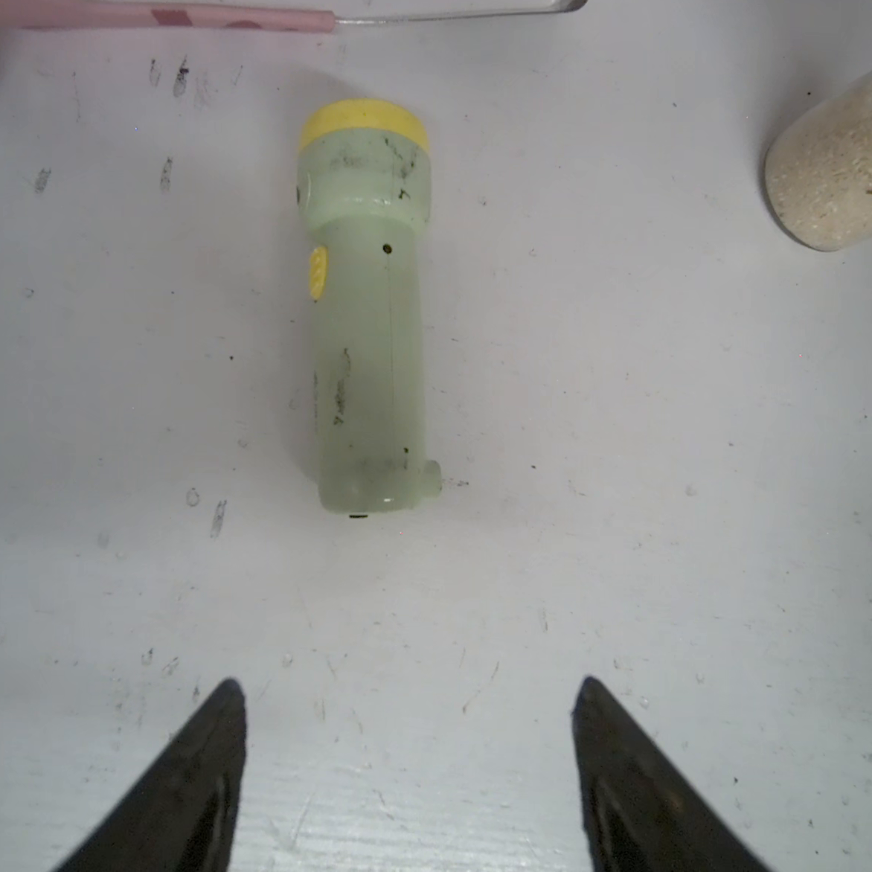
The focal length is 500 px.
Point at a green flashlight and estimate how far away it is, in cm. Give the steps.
Location: (361, 185)
Opposite edges: (360, 99), (375, 512)
Apparent size = sqrt((375 - 360)**2 + (512 - 99)**2) = 413 px
Real size ~ 11.9 cm
Distance = focal length * real size / apparent size = 500 * 11.9 / 413 = 14.4 cm
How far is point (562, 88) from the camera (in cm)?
22.7
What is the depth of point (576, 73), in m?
0.230
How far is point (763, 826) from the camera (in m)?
0.200
